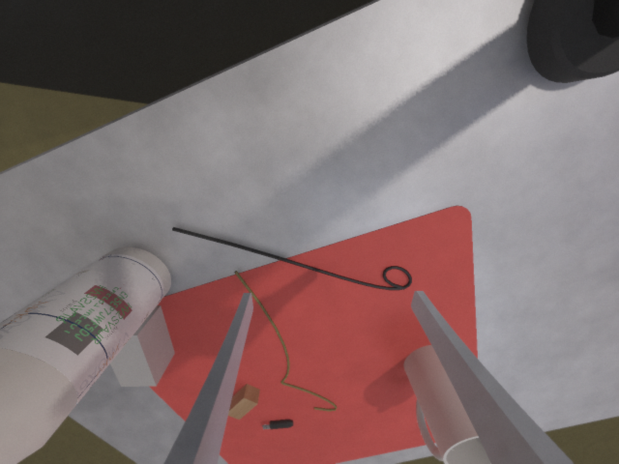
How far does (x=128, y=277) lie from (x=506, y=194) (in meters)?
0.360

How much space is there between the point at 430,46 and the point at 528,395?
20.10 inches

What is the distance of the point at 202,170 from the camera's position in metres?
0.206

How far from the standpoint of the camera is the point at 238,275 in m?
0.248

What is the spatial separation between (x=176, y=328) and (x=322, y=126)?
0.928 ft

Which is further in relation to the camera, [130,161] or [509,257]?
[509,257]

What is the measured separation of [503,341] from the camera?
31.1 centimetres

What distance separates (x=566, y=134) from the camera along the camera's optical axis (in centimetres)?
20.3

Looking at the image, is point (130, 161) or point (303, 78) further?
point (130, 161)

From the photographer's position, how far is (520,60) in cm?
17.9

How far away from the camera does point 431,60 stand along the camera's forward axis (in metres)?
0.177

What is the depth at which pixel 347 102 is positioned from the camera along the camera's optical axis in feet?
0.615

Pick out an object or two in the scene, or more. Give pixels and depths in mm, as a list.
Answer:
- bottle (71, 343): 148 mm
- mug (442, 411): 246 mm
- plug (278, 424): 361 mm
- block (145, 353): 241 mm

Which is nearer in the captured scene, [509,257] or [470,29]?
[470,29]

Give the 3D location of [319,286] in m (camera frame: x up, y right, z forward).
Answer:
(-0.062, 0.012, 0.261)

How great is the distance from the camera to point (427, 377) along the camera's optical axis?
0.910 ft

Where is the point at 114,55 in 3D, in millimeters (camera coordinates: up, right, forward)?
(363, -401, 474)

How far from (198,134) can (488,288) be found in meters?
0.348
